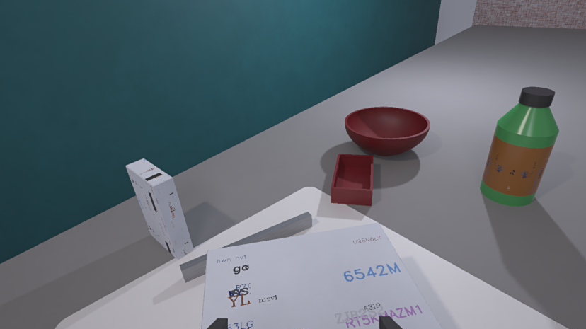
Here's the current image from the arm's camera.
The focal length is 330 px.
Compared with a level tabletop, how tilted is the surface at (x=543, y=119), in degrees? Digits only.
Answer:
57
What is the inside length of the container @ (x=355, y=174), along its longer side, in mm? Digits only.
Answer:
83
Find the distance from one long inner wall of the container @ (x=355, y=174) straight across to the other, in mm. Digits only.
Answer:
44
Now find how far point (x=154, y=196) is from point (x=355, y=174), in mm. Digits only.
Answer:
267
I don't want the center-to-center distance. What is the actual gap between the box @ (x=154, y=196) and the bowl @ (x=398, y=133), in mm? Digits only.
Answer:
265
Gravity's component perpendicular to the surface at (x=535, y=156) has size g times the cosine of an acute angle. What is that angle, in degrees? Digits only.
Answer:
90
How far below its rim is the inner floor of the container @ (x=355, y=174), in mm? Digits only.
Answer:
20
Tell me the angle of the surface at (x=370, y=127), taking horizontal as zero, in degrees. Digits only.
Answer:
45
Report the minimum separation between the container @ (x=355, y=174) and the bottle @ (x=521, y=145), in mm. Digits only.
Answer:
136
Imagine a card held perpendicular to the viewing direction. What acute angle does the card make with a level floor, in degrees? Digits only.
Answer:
60
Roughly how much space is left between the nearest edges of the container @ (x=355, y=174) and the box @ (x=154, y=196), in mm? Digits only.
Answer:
170
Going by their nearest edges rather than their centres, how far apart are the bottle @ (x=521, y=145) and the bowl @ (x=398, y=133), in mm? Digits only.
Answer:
88
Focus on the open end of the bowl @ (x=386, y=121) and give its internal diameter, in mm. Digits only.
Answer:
120
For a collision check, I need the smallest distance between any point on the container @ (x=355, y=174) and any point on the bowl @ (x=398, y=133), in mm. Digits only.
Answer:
12
